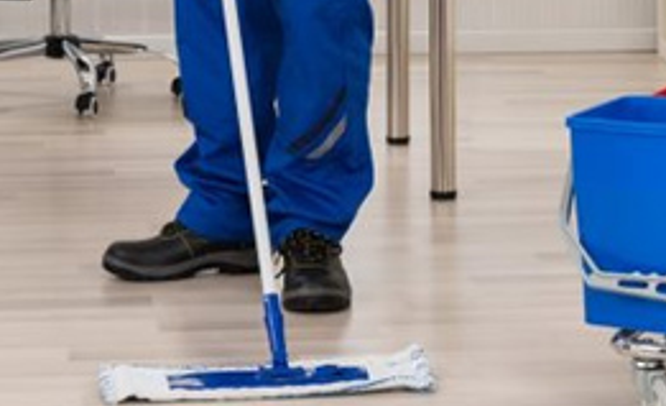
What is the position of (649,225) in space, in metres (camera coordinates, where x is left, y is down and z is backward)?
(-0.36, 0.03, -2.97)

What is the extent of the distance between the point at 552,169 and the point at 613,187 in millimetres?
1860

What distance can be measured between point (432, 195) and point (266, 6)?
2.80 feet

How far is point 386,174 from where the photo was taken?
4.78m

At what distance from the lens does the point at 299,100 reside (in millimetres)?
3714

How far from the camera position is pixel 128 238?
166 inches

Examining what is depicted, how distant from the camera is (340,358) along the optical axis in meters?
3.36

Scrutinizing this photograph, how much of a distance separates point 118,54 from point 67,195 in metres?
1.32

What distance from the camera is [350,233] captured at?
422 cm

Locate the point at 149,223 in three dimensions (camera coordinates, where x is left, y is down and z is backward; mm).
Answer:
(312, 35, -4361)

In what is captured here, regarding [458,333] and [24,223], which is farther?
[24,223]

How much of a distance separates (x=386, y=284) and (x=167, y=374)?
0.72 metres

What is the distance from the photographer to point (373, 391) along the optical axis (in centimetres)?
319

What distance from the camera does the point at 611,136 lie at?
2.98 meters

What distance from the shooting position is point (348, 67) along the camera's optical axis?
12.2 feet

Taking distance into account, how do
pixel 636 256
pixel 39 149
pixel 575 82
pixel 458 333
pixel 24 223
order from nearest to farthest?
1. pixel 636 256
2. pixel 458 333
3. pixel 24 223
4. pixel 39 149
5. pixel 575 82

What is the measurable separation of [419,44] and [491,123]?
1.23 metres

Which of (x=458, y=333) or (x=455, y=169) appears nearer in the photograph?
(x=458, y=333)

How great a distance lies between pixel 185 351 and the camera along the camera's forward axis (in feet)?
11.2

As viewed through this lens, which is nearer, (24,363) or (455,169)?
(24,363)

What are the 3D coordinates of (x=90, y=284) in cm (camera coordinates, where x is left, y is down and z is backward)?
(36, 12, -385)

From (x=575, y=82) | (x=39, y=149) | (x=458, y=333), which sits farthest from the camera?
(x=575, y=82)

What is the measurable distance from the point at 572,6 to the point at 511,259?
272cm
